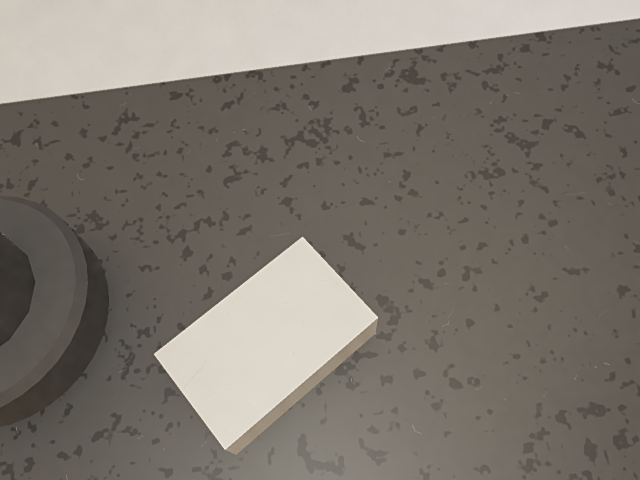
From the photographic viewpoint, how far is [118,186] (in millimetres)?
330

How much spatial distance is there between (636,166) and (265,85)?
0.21 meters

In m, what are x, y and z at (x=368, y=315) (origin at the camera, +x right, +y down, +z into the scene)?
(0.022, 0.034, 0.266)

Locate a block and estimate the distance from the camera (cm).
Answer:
(267, 345), 26.2 cm

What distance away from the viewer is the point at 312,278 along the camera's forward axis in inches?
10.78

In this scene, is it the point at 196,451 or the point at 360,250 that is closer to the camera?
the point at 196,451

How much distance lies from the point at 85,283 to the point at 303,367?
10.7 cm

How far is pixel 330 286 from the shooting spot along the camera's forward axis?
27.2 centimetres

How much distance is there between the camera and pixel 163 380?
0.28 m

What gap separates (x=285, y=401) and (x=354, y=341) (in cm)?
4.0

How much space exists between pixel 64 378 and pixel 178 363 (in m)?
0.06

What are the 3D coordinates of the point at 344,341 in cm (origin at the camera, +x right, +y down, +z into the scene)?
(1.1, 4.5, 26.1)

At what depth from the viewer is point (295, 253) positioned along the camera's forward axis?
27.9 centimetres

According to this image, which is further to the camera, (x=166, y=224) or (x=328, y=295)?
(x=166, y=224)

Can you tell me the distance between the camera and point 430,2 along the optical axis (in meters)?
1.20

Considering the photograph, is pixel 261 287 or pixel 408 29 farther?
pixel 408 29

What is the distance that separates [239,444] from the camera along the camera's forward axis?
25.8 centimetres

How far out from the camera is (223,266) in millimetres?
308
